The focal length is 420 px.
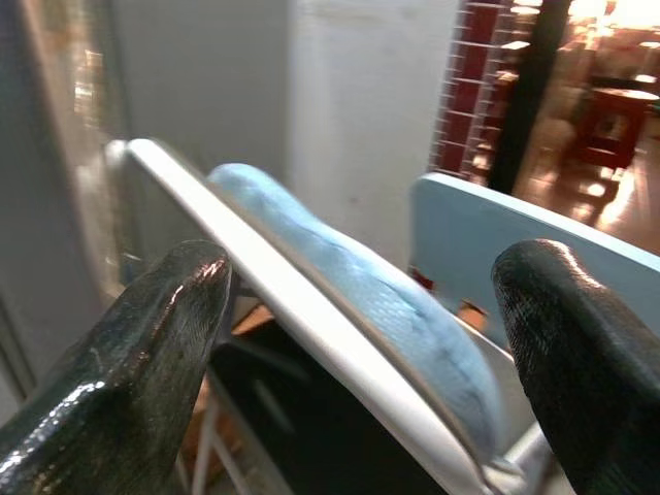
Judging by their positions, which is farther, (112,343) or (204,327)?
(204,327)

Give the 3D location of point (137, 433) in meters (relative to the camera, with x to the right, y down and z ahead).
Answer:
(-0.029, 0.029, 0.063)

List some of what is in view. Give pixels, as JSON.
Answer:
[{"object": "pale blue chair", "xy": [356, 298]}]

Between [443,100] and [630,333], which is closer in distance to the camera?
[630,333]

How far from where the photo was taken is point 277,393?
1.785ft

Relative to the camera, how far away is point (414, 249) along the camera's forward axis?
0.718 metres

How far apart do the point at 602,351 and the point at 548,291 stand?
1.5 cm

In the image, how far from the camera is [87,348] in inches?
2.43

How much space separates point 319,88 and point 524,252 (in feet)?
2.723

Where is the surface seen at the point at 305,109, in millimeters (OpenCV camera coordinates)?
(-48, -281, 882)

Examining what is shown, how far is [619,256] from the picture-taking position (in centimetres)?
47.9

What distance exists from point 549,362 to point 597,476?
1.8 cm

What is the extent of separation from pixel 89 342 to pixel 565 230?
561mm

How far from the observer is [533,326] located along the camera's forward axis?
81 mm

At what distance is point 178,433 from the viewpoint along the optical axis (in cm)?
7.7

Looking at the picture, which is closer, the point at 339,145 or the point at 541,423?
the point at 541,423

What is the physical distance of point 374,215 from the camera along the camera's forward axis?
89.2 centimetres

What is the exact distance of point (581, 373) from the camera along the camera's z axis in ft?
0.224
